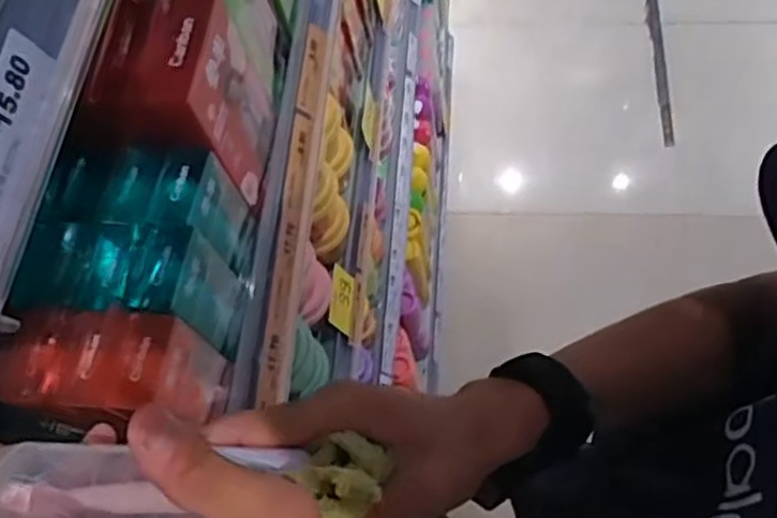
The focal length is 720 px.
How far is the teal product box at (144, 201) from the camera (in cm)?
47.0
